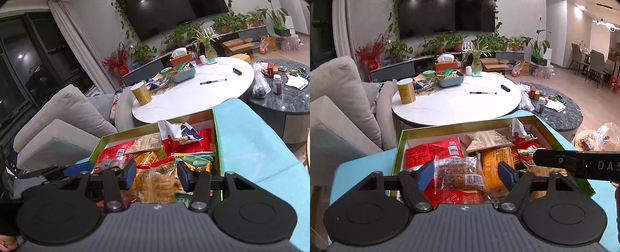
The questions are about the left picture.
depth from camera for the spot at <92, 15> 1643 millimeters
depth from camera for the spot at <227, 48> 1578 millimeters
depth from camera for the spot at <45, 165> 524 millimeters
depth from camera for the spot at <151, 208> 54 millimeters
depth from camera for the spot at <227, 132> 264 millimeters
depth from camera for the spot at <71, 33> 1521 millimeters
